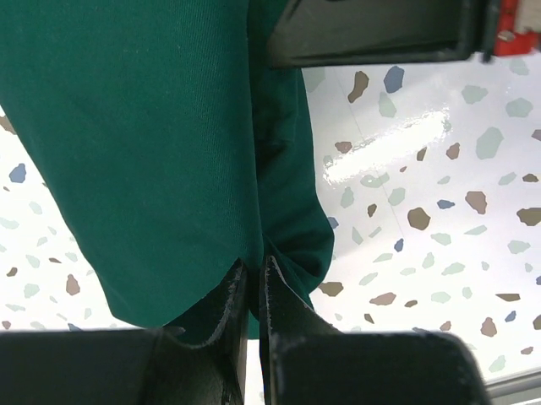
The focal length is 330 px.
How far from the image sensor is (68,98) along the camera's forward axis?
174mm

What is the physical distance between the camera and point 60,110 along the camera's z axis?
0.180 metres

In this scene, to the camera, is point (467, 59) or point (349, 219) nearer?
point (467, 59)

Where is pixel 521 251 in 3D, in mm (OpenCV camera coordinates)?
(181, 34, 240)

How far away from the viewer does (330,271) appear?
259 millimetres

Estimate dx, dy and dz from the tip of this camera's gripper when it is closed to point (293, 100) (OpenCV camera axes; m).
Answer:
(0.018, -0.082, 0.033)

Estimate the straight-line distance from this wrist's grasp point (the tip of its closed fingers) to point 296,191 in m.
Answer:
0.074

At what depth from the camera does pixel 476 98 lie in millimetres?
204

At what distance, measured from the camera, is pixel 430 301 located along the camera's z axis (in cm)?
26.3

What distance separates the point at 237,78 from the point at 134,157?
0.257ft

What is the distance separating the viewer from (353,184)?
0.759ft

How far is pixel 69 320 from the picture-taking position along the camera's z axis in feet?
0.985

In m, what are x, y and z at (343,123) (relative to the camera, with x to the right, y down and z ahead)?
(0.044, -0.054, 0.216)

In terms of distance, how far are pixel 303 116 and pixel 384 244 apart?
0.115 m

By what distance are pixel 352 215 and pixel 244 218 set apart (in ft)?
0.396

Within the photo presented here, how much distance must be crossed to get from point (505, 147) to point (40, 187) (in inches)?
13.16

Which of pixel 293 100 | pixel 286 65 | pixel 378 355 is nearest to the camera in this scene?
pixel 378 355

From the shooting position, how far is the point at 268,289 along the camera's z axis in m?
0.101

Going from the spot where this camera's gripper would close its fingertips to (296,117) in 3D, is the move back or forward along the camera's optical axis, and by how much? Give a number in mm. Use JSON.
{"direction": "forward", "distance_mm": 43}

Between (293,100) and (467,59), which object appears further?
(293,100)

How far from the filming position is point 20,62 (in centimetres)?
17.6

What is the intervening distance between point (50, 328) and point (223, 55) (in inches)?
12.50

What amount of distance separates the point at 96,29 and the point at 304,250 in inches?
6.32

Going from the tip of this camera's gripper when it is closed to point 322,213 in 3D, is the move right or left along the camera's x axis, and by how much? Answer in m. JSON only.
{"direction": "right", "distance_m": 0.041}

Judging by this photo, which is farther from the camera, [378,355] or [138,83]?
[138,83]

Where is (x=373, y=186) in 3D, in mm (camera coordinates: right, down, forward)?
(68, -13, 231)

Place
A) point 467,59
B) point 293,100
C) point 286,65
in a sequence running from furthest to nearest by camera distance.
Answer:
point 293,100 → point 286,65 → point 467,59
